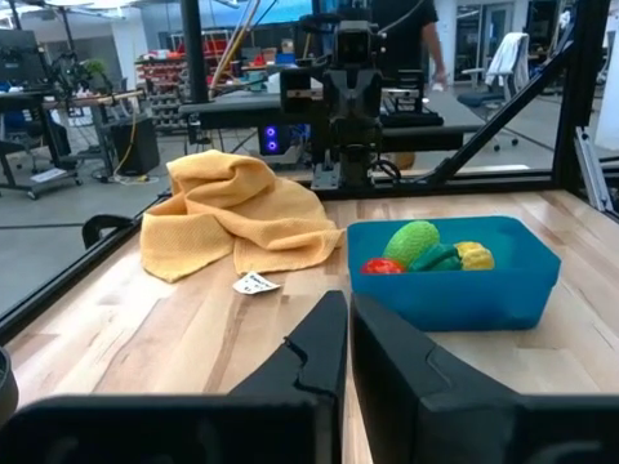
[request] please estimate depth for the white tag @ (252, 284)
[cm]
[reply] Roughly 51 cm from the viewpoint.
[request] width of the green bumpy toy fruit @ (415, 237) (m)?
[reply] Best guess: 0.04 m.
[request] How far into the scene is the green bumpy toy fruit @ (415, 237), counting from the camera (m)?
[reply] Approximately 0.45 m.
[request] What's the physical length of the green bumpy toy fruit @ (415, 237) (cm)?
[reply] I'd guess 6 cm.
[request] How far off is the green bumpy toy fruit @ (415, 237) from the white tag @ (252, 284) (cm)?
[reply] About 20 cm.
